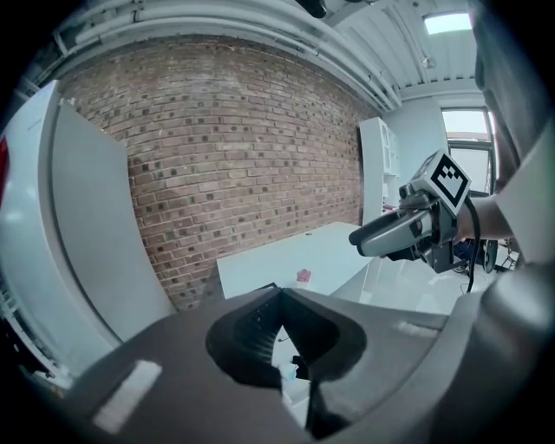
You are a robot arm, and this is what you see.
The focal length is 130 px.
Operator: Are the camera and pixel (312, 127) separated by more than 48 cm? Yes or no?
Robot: yes
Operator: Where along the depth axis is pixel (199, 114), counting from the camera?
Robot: 57.6 cm
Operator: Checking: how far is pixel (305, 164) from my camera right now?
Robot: 102.1 cm
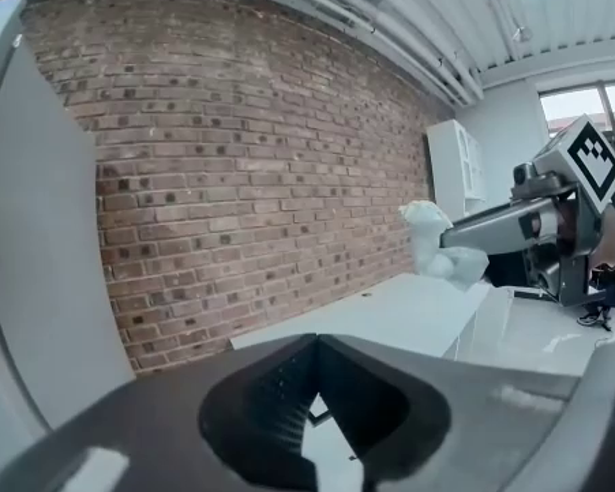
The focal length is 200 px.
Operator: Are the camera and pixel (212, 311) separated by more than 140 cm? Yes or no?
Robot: no
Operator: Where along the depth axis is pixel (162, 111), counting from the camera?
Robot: 58.5 cm
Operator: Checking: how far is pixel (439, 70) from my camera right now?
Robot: 131.0 cm
